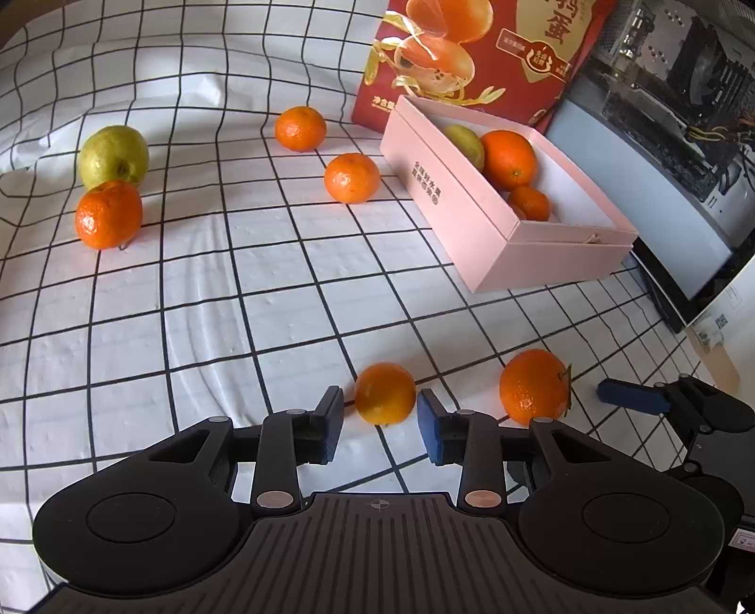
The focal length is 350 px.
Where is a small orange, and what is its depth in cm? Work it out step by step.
Pixel: (384, 393)
Edges: (385, 362), (385, 425)
Size in pixels = 425 - 362 = 63 px
Real size ≈ 2.8 cm
Distance from the camera = focal length × real size / size in pixels = 350 × 2.8 / 63 = 15.6 cm
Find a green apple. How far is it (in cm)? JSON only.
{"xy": [113, 156], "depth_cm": 17.3}
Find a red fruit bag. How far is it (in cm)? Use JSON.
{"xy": [472, 47], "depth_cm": 28.0}
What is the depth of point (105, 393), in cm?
13.3
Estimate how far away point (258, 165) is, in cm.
27.4
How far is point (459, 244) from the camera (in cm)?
24.8
